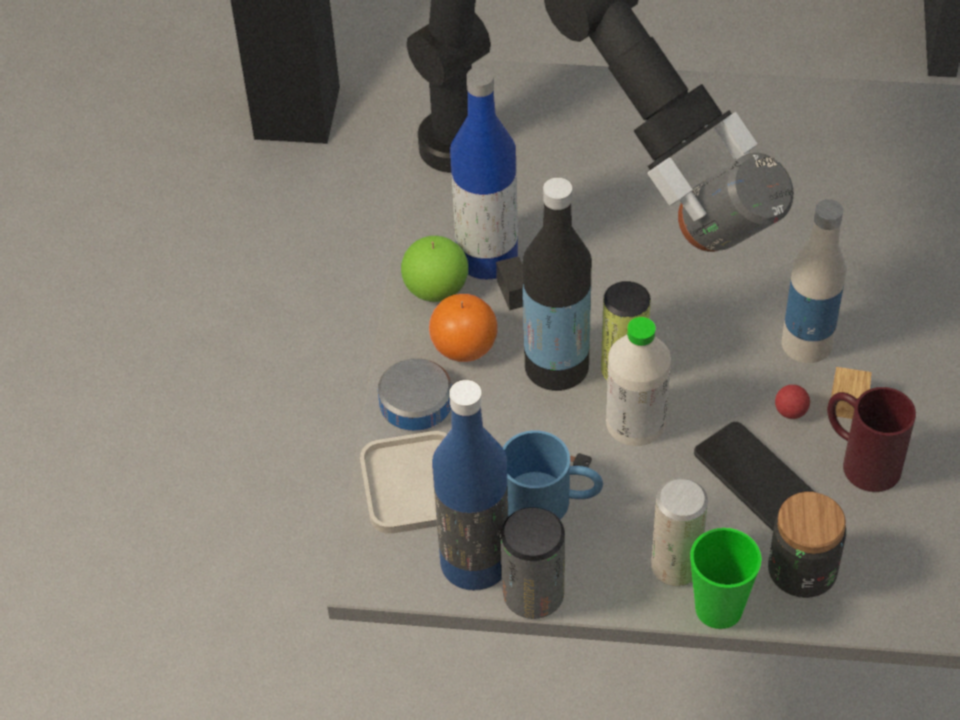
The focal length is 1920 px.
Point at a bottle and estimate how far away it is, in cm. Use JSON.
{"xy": [470, 495], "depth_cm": 192.6}
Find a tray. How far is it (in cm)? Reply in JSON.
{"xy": [401, 481], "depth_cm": 215.6}
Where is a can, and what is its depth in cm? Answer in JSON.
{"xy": [415, 394], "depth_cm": 219.1}
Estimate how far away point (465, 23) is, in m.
2.274
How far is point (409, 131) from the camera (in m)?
3.608
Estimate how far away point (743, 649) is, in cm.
204.0
